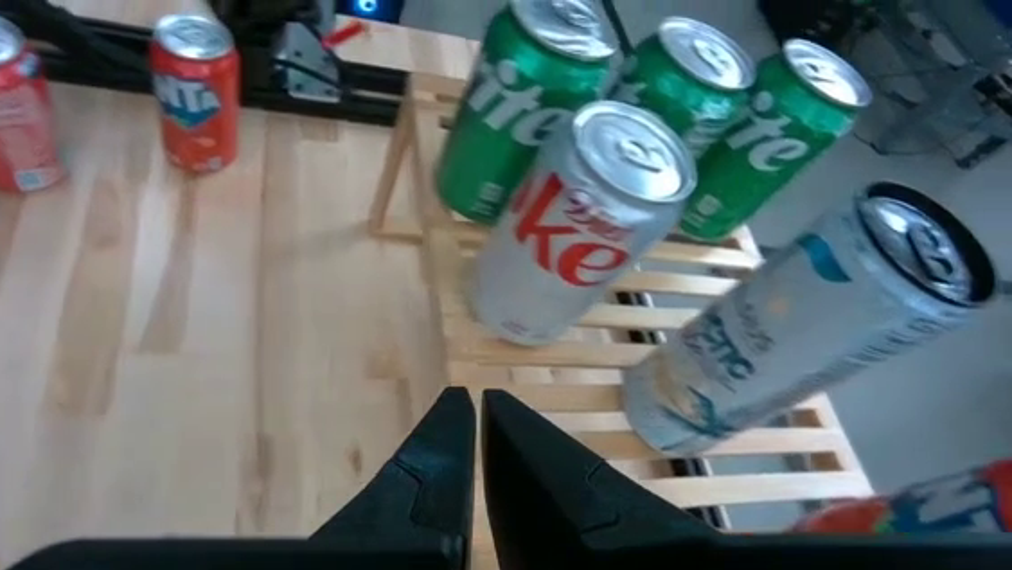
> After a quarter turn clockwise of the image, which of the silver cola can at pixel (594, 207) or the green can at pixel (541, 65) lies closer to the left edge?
the silver cola can
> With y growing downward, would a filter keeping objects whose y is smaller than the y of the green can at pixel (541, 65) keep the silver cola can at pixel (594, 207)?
no
